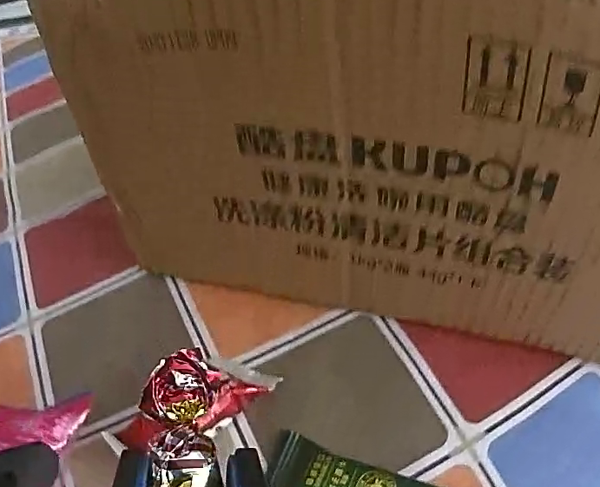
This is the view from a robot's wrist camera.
Query: For the point at (12, 349) and the point at (157, 160), which is farther from the camera?
Result: point at (12, 349)
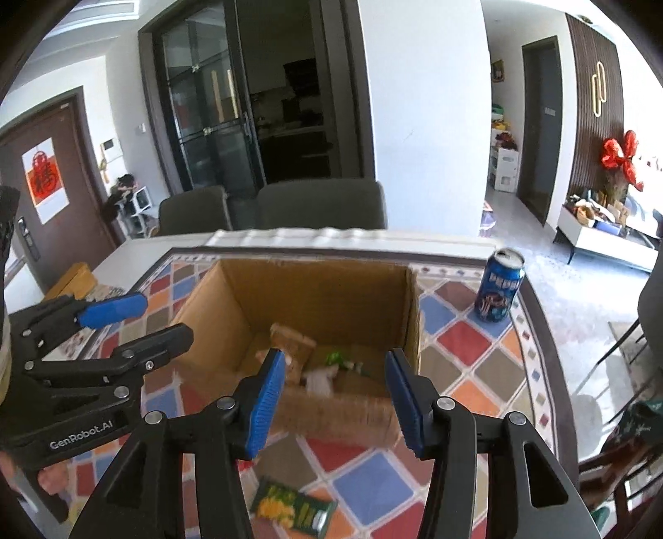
Query: For the point at (493, 190) and the point at (178, 167), which is farther from the camera?
Result: point at (493, 190)
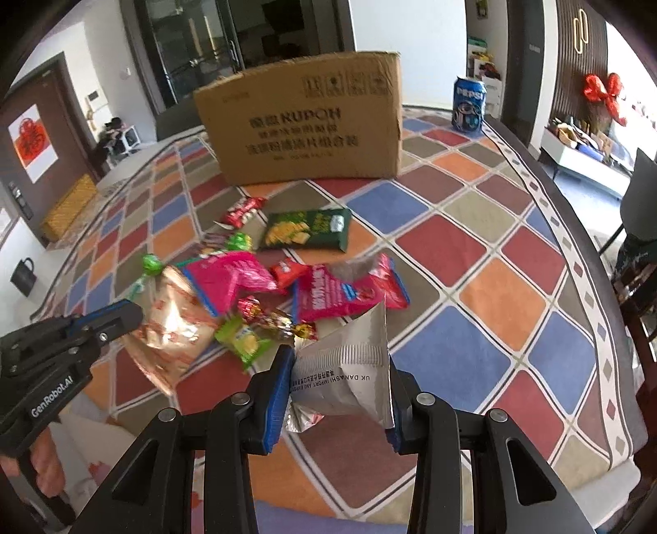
Query: For the point at (410, 442) and the point at (187, 191), which is farther from the camera?
Result: point at (187, 191)
